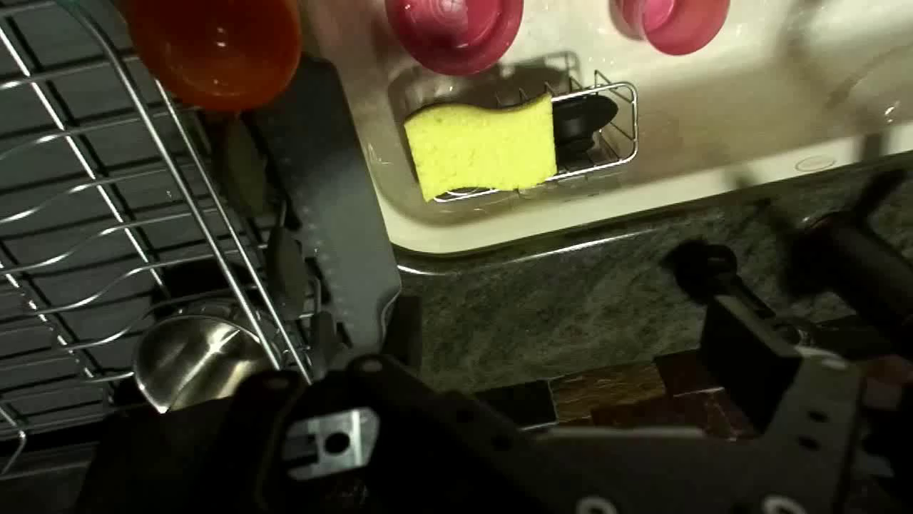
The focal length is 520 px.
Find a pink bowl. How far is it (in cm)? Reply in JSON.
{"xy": [454, 33], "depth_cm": 50.9}
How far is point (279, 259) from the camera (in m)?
0.261
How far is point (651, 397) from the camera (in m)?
0.462
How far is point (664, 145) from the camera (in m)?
0.473
